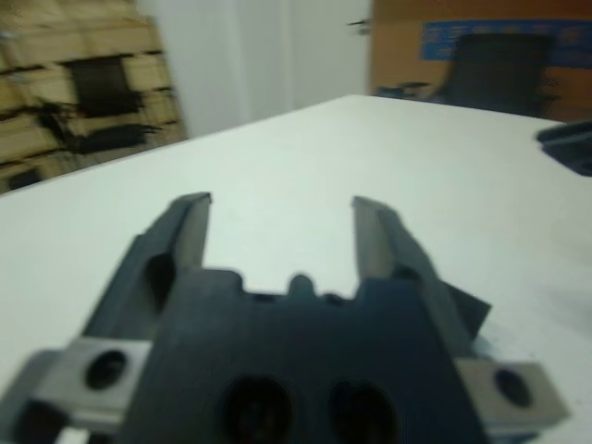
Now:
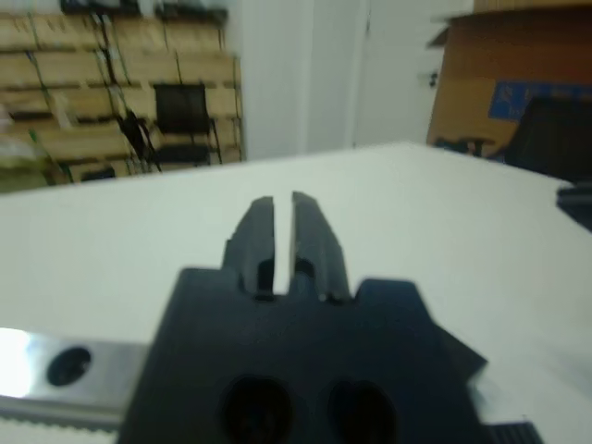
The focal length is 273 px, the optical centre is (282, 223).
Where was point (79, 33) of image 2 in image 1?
out of view
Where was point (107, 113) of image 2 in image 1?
[16, 105]
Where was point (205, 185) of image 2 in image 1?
[150, 171]
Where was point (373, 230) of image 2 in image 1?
[343, 192]
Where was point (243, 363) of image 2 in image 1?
on the gripper
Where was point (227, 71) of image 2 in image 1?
[144, 36]
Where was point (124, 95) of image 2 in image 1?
[28, 82]
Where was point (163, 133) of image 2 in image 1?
[88, 118]
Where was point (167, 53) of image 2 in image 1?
[70, 24]
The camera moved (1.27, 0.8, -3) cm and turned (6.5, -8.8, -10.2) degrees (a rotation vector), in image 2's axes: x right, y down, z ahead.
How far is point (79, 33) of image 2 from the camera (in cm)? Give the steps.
Match in image 1: out of view, so can't triangulate
Depth ≈ 227.7 cm
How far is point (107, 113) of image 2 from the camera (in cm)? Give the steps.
Match in image 1: (16, 105)
Lens distortion: too large to triangulate
Depth ≈ 255.1 cm
